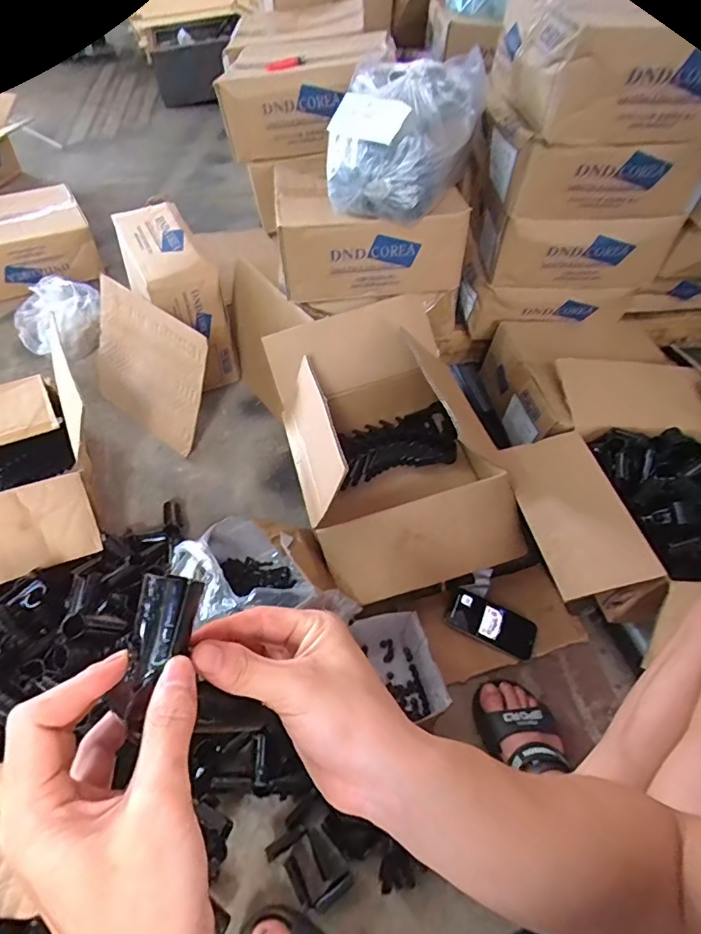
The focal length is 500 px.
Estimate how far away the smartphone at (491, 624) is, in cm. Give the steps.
Edge pixels: (450, 603), (535, 644)
True size parallel to the image plane ≈ 15.3 cm
Size in the image = √((535 − 450)² + (644 − 603)²) = 94 px
Distance = focal length × true size / size in the image = 500 × 15.3 / 94 = 81.4 cm
